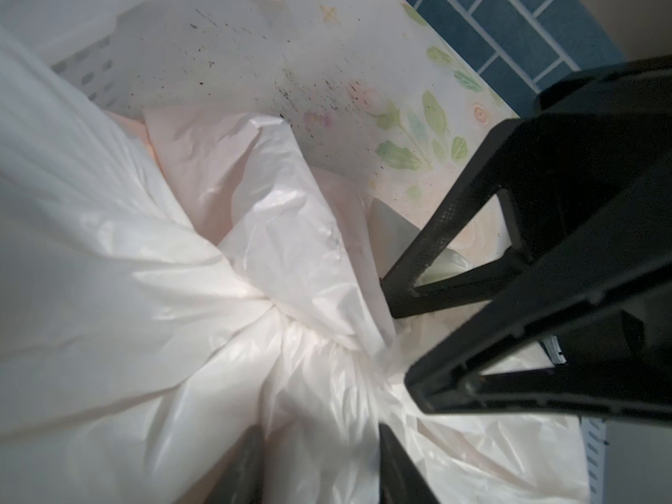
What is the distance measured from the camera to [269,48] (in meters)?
0.263

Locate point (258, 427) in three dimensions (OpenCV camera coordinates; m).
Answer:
(-0.032, 0.068, 0.111)

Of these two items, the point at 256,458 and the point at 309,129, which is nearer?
the point at 256,458

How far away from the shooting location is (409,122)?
0.313 m

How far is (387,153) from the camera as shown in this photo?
286mm

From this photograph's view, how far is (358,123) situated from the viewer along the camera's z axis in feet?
0.922

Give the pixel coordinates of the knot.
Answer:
(314,345)

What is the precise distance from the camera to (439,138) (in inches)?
12.86

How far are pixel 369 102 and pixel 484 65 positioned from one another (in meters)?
0.263

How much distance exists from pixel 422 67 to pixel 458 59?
7.4 cm

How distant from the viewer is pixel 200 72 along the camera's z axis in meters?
0.226

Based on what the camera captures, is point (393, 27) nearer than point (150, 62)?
No

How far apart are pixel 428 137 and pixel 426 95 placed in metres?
0.055

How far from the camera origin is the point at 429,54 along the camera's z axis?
36.6 cm

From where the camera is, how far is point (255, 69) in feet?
0.819

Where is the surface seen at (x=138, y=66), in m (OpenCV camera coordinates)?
(-0.142, -0.123, 0.204)

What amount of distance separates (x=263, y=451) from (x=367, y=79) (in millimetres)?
319

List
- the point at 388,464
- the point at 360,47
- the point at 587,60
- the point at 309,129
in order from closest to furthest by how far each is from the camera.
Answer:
1. the point at 388,464
2. the point at 309,129
3. the point at 360,47
4. the point at 587,60
